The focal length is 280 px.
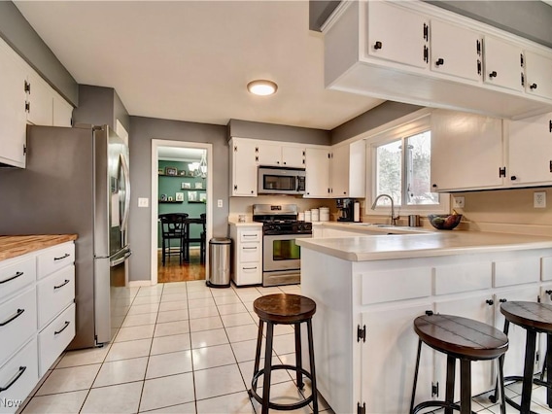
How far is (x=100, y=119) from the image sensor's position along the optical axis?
306cm

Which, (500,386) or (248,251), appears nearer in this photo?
(500,386)

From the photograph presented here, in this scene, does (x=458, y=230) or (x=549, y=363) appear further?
(x=458, y=230)

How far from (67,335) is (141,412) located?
91 cm

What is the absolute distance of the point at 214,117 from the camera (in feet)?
13.4

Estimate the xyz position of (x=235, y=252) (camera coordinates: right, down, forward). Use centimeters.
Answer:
(-58, 66, 406)

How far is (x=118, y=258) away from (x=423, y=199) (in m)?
3.24

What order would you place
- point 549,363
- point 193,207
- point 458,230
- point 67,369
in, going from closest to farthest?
point 549,363, point 67,369, point 458,230, point 193,207

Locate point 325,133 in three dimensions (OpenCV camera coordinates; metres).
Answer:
(0.84, -1.25, 4.76)

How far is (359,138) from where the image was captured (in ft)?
13.2

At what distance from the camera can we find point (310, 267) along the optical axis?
1.72 meters

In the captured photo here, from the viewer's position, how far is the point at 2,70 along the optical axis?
1.83 meters

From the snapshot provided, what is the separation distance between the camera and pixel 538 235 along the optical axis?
2058mm

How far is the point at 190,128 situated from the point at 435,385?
4173mm

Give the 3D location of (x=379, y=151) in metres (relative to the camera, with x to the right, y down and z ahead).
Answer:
(1.50, -0.81, 4.03)

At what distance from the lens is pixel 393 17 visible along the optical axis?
1360 millimetres

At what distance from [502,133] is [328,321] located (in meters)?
1.94

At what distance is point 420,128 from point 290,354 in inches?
108

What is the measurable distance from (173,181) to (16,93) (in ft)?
18.4

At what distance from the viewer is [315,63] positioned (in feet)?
8.42

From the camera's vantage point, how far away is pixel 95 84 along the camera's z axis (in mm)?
2999

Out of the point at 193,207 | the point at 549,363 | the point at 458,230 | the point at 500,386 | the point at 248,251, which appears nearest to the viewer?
the point at 500,386

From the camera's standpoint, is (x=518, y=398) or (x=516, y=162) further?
(x=516, y=162)
